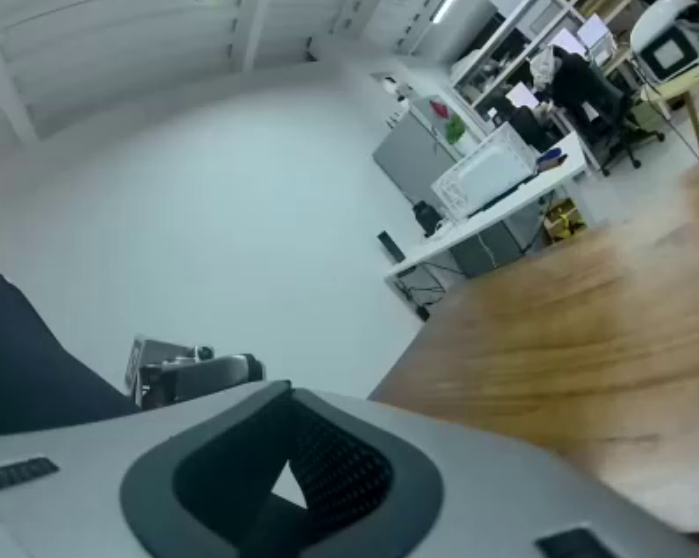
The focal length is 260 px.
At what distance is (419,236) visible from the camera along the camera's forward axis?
6.573ft

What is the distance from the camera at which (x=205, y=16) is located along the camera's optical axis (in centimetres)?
114.1

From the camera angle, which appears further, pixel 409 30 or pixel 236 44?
pixel 409 30

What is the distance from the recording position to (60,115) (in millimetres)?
887

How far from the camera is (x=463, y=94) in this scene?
10.811ft

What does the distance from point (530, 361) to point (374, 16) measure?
3711 mm

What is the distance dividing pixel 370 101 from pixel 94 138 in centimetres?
226.2

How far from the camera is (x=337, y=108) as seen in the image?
206.1 centimetres

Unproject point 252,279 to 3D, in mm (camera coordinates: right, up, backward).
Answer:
(-493, -5, -1302)

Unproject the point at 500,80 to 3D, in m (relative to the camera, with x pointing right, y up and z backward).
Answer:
(2.196, 2.596, -2.939)

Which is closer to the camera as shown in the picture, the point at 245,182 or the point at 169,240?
the point at 169,240

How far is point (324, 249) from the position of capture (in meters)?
1.566

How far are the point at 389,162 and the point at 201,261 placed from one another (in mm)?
1550

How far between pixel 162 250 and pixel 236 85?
4.898 feet

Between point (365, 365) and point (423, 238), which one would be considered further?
point (423, 238)

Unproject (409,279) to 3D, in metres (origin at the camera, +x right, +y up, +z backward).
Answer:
(0.391, -0.002, -1.763)

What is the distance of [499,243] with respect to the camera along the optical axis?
1.777m

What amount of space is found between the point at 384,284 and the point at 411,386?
115.2cm

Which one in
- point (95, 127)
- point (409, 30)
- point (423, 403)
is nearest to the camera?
point (423, 403)

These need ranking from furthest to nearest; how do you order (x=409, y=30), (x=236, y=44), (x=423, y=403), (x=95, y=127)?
(x=409, y=30), (x=236, y=44), (x=95, y=127), (x=423, y=403)

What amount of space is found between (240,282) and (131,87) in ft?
5.448

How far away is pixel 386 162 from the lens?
1.992 m

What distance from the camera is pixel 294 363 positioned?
1.292 m
